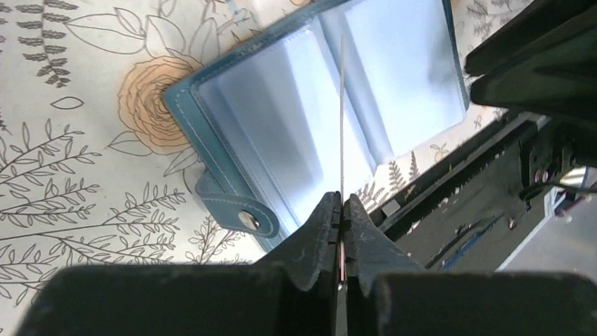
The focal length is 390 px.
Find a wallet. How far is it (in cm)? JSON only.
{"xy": [255, 106], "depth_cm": 17.5}
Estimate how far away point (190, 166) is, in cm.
17.4
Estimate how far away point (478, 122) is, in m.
0.308
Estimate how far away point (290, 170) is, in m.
0.194
